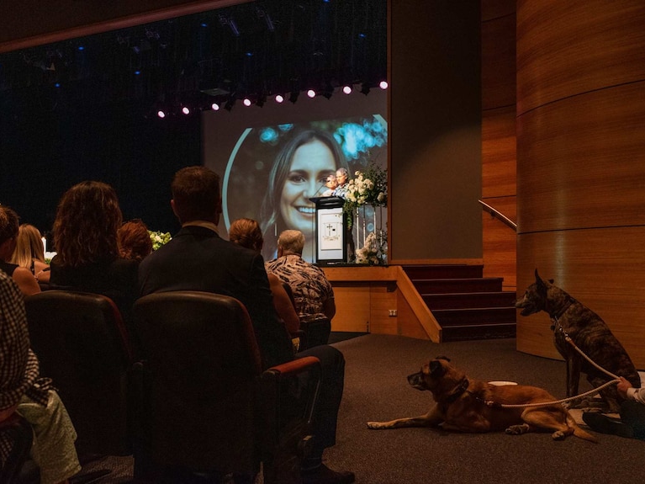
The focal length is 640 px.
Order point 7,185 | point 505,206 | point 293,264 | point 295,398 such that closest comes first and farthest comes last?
point 295,398, point 293,264, point 505,206, point 7,185

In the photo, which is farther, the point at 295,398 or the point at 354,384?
the point at 354,384

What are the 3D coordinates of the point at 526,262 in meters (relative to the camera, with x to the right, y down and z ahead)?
(1.90, 0.19, 5.99)

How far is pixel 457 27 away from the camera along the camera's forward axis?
866 cm

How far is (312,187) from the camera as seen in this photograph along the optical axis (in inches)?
470

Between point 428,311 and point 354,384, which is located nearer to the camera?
point 354,384

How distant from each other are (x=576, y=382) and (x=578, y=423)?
0.23 metres

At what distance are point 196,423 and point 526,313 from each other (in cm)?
279

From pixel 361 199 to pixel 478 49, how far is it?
2627mm

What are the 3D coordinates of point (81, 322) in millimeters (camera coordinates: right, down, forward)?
(-742, 248, 1946)

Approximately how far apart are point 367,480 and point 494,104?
22.8ft

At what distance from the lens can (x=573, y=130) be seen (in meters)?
5.43

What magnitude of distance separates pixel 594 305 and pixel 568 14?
2.45m

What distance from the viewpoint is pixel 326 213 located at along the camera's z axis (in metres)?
8.86

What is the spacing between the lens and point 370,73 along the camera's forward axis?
420 inches

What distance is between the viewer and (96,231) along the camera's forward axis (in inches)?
91.8

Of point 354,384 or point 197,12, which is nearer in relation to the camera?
point 354,384

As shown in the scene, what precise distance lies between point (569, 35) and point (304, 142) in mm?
7053

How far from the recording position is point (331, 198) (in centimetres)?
883

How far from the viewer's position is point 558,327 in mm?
3815

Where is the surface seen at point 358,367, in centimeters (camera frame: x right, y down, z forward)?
(31, 106, 543)

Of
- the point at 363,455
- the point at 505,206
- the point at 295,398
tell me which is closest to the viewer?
the point at 295,398

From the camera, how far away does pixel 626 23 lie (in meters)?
5.09
